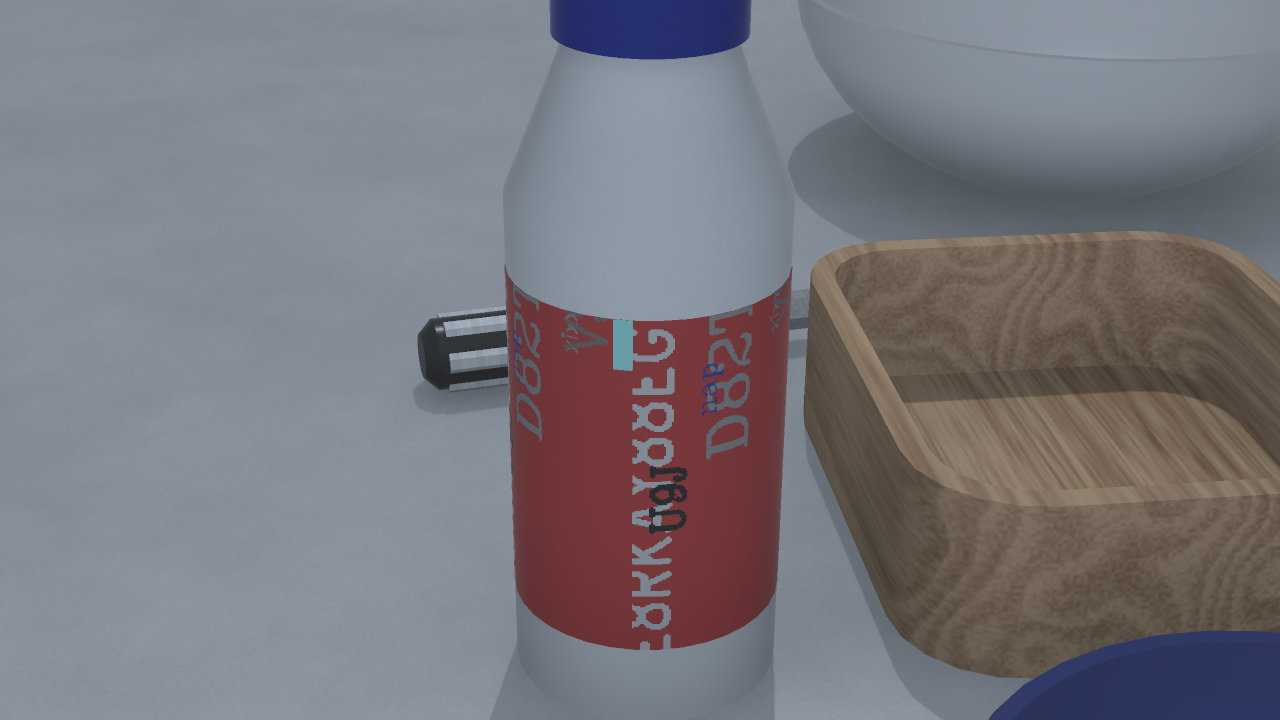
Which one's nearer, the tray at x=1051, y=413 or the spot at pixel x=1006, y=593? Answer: The spot at pixel x=1006, y=593.
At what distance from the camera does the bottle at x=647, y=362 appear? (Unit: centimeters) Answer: Approx. 25.6 cm.
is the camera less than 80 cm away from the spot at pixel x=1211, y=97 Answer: Yes.
